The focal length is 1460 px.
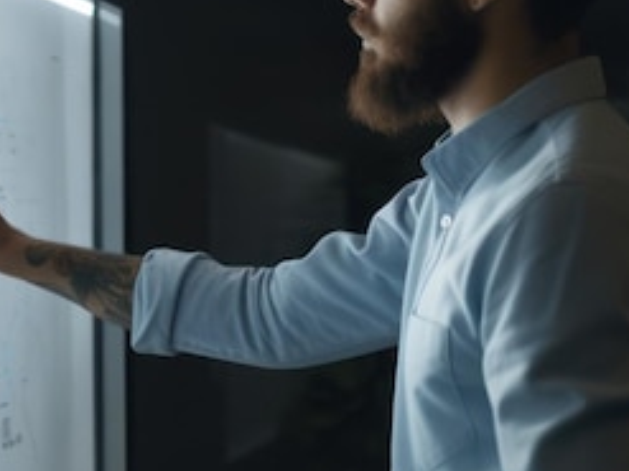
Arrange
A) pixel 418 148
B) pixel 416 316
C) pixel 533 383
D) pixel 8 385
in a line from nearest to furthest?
pixel 533 383 < pixel 416 316 < pixel 8 385 < pixel 418 148

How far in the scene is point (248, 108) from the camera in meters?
2.94

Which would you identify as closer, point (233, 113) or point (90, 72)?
point (90, 72)

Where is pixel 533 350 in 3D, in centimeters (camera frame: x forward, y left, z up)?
(124, -18, -10)

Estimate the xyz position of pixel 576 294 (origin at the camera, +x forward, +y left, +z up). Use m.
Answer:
(1.24, -0.22, -0.05)

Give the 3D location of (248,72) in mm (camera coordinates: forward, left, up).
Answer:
(2928, 134, 328)

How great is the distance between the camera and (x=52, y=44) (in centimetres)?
209

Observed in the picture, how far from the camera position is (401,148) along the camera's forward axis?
2881 mm

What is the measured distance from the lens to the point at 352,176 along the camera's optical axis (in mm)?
2904

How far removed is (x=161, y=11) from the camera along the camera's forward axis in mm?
2979

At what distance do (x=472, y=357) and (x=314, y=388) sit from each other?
1.57 m

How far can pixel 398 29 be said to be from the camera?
1528 mm

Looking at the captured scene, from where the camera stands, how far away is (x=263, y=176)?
9.67ft

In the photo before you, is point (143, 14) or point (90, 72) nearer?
point (90, 72)

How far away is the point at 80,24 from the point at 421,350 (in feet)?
3.25

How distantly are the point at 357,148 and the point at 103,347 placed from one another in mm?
830

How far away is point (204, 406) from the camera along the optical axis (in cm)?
297

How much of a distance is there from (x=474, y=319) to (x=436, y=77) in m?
0.29

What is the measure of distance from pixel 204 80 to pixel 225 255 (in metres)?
0.36

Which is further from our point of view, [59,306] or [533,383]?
[59,306]

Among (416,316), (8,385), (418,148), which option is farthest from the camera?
(418,148)

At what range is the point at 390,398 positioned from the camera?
2.89 meters

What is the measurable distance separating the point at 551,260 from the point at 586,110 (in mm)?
227
